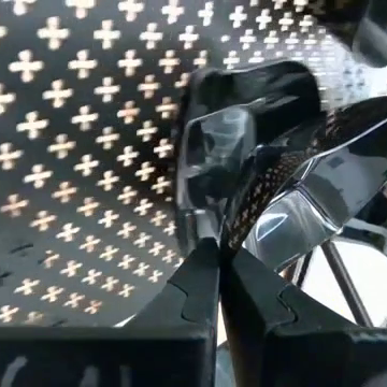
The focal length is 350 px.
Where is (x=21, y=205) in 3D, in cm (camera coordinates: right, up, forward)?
(-5.3, -0.4, 10.5)

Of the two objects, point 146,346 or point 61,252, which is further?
point 61,252

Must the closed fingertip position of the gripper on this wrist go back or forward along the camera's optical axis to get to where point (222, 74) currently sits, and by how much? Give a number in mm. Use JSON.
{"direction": "forward", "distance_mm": 27}

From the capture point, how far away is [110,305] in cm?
15.2

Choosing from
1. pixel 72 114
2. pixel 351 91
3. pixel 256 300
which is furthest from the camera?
pixel 351 91

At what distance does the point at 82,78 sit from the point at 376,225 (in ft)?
6.296

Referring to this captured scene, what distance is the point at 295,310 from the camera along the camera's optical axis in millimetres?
63

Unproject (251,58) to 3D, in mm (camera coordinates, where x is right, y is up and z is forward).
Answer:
(25, 58, 149)

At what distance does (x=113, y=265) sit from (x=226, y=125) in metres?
0.074

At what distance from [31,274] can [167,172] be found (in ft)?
0.206

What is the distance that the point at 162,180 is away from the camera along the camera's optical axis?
14.3 centimetres

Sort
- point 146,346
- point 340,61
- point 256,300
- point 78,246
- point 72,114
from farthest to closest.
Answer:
1. point 340,61
2. point 78,246
3. point 72,114
4. point 256,300
5. point 146,346

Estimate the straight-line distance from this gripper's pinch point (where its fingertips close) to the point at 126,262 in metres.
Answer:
0.055

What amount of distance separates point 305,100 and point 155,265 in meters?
0.101

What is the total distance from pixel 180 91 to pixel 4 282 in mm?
89

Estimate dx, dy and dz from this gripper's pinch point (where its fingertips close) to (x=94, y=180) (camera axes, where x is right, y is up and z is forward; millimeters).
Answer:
(-43, 25, 10)

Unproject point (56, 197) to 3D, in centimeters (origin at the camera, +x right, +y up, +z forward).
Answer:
(-4.5, -0.1, 11.2)

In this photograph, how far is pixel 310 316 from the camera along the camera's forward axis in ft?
0.201

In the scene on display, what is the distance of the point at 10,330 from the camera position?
0.034m

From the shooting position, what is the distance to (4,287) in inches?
4.44

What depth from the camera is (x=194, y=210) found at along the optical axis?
145 mm

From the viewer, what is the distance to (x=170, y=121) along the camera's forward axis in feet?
0.436

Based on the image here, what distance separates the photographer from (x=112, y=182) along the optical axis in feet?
0.412

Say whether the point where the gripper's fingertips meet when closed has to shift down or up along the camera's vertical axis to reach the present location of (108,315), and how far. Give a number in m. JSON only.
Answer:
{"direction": "down", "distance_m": 0.034}

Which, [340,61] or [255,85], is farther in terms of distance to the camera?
[340,61]

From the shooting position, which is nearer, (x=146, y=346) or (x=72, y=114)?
(x=146, y=346)
